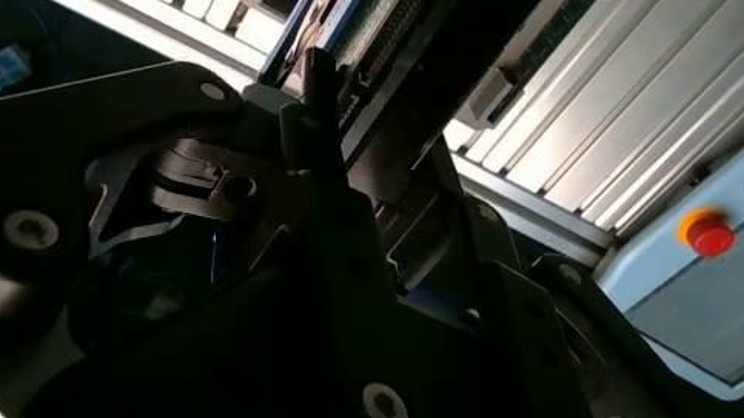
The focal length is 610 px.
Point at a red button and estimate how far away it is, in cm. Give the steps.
Pixel: (707, 235)
Opposite edges: (698, 220), (723, 254)
Size in pixels = √((723 − 698)² + (254 − 220)²) = 42 px
Real size ≈ 3.1 cm
Depth = focal length × real size ÷ size in pixels = 610 × 3.1 ÷ 42 = 45.0 cm
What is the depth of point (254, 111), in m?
0.122
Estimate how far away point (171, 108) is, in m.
0.103
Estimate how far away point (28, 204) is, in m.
0.074
